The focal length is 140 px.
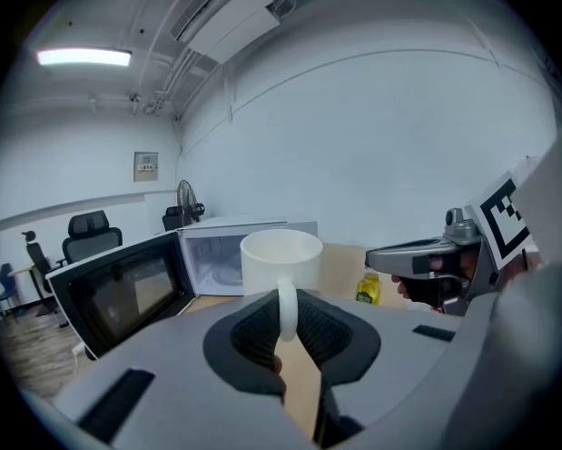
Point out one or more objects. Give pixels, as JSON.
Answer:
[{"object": "white cup", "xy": [280, 260]}]

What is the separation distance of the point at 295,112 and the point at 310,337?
125.2cm

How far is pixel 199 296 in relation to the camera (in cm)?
42.4

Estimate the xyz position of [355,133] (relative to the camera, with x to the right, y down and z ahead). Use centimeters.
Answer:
(46.3, -57.5, 69.5)

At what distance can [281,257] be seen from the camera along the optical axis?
0.501 ft

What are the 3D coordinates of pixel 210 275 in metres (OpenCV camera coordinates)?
(-0.270, 0.191, 0.475)

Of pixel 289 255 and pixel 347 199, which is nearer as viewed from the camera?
pixel 289 255

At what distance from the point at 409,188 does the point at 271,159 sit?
3.291 feet

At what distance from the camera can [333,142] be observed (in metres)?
0.79

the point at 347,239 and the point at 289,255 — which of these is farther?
the point at 347,239

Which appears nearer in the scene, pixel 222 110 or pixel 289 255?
pixel 289 255

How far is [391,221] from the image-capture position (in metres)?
0.67

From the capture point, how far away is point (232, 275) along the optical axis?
18.76 inches

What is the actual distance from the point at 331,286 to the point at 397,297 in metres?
0.22

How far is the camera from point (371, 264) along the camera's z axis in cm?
15.0

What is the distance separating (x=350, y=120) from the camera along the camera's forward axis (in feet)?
2.26

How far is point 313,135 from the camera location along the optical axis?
84.8 cm

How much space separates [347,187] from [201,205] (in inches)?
62.79
